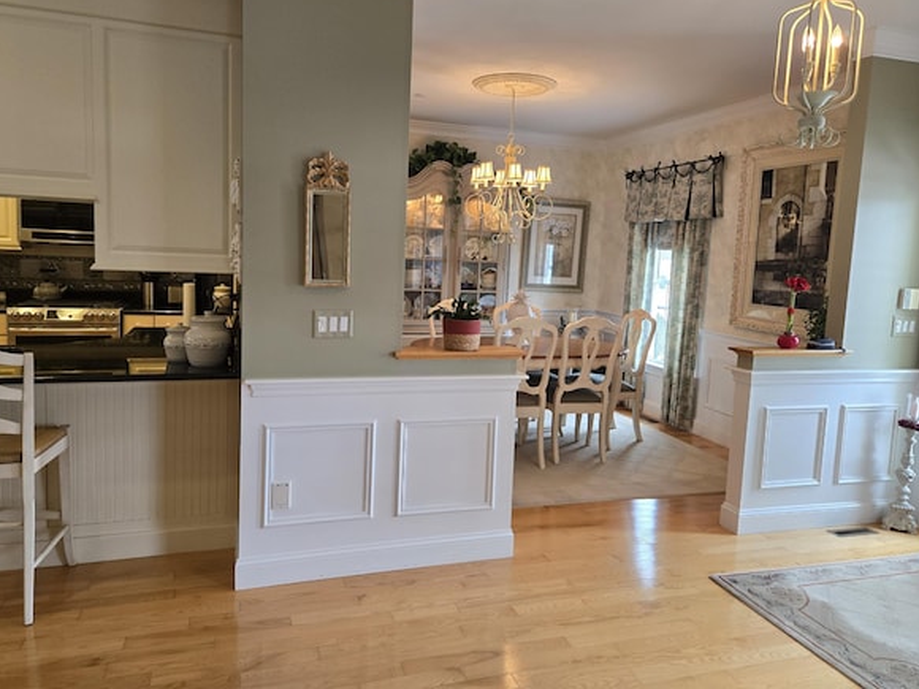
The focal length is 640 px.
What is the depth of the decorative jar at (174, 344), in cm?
310.4
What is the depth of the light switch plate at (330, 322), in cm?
278.7
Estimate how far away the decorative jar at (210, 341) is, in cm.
298.2
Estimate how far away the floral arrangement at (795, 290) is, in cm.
358.1
